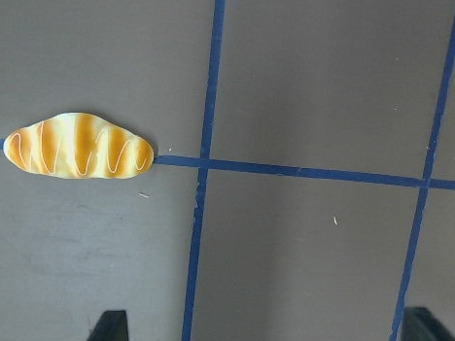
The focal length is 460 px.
Q1. Looking at the image, how far left or right of the fingertips is the toy bread roll at [79, 147]?
A1. Left: 15.5 cm.

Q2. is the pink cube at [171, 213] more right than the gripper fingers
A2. I don't see any pink cube in this image.

